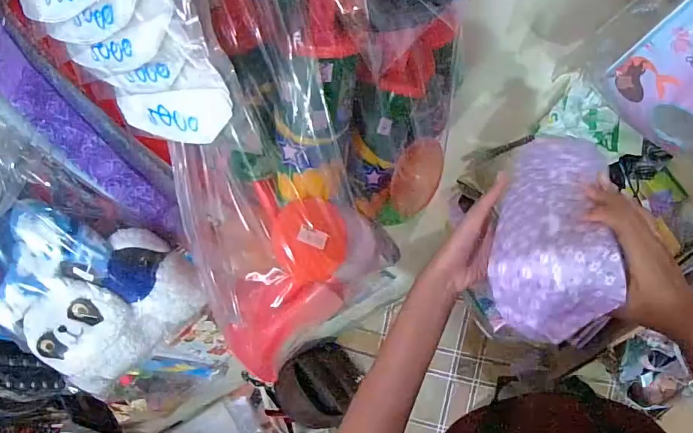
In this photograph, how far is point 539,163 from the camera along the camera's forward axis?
46.5 cm

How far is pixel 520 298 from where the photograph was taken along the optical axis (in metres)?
0.36

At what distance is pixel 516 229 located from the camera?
382 mm

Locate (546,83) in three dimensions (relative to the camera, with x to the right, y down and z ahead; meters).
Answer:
(0.329, -0.230, 0.707)

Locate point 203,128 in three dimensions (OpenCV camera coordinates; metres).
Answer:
(-0.085, -0.049, 0.255)

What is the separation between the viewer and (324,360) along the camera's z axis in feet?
4.49

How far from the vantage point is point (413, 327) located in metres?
0.44

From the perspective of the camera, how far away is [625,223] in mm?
320

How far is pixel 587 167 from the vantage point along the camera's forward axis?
432 millimetres

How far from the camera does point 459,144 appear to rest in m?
0.79

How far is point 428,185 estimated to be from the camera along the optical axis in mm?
448

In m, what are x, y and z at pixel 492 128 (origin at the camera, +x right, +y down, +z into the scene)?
(0.255, -0.157, 0.778)
